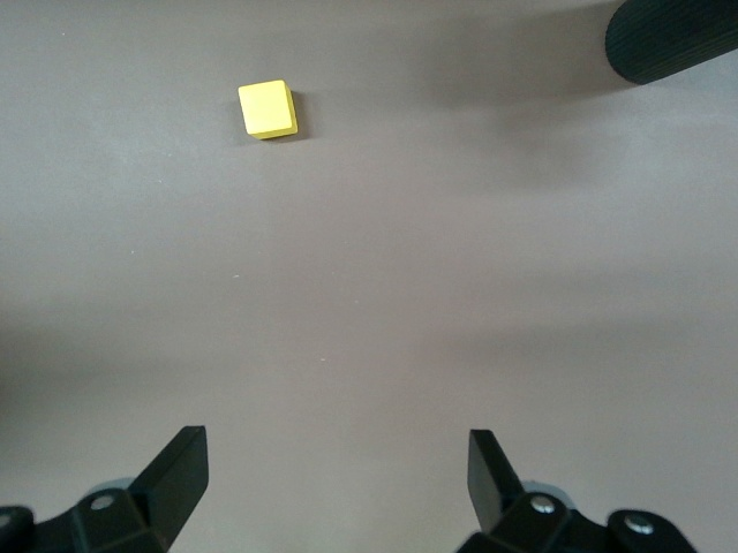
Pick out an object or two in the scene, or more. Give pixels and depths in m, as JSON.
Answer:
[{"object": "yellow block", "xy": [265, 108], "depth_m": 0.463}, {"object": "black cylinder", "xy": [676, 36], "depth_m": 0.377}]

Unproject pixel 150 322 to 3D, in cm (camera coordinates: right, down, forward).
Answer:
(-28.3, 5.6, 56.7)

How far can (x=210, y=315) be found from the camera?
0.564m

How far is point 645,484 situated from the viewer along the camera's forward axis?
0.606 metres

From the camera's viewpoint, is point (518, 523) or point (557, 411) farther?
point (557, 411)

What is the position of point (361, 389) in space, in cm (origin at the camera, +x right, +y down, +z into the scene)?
(-1.4, 14.6, 58.3)

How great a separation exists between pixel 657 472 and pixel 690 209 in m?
0.356

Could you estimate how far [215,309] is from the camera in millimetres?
563

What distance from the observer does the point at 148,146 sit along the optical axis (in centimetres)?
52.3

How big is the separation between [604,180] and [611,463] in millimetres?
379

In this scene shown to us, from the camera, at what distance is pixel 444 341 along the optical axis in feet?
1.863

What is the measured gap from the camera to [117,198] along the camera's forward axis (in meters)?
0.536

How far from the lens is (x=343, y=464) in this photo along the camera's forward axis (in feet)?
1.989

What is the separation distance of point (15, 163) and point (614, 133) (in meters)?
0.709

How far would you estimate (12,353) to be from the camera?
57.7cm

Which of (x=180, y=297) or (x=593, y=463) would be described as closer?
(x=180, y=297)

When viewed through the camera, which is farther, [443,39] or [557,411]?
[557,411]

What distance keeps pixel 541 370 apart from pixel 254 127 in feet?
1.489
